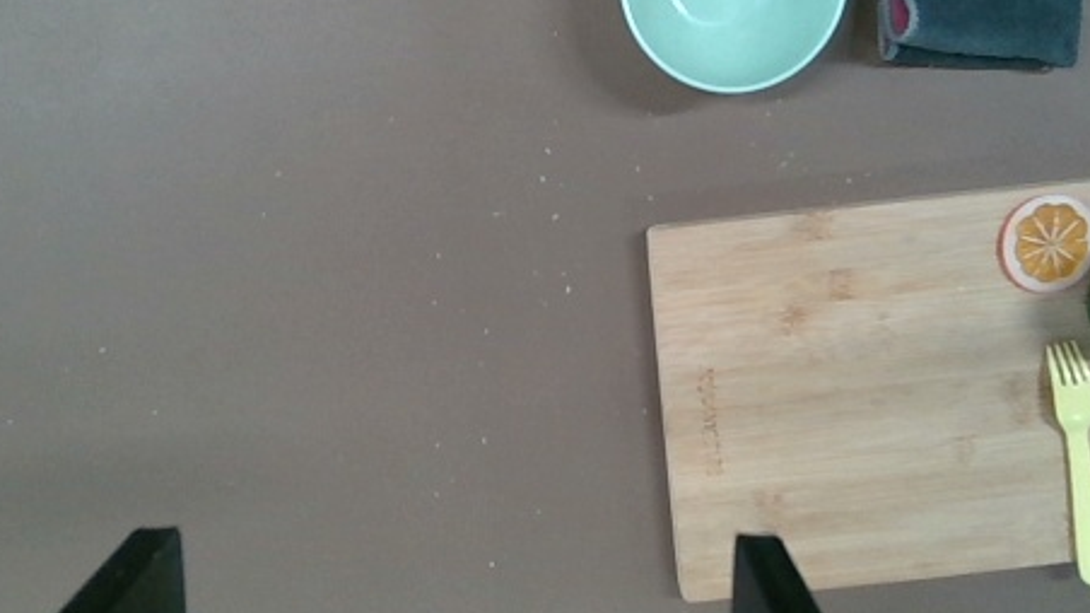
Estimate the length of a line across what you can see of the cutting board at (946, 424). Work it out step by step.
Real size ≈ 23.7 cm
Endpoints: (925, 198), (960, 572)
Apparent size = √((960 - 925)² + (572 - 198)²) = 376 px
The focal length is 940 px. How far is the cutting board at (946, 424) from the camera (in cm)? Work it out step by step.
Depth = focal length × real size / apparent size = 940 × 23.7 / 376 = 59.2 cm
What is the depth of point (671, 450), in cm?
56.5
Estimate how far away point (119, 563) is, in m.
0.134
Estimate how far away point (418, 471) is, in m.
0.586
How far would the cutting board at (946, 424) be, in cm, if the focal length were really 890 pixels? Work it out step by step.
Depth = focal length × real size / apparent size = 890 × 23.7 / 376 = 56.1 cm
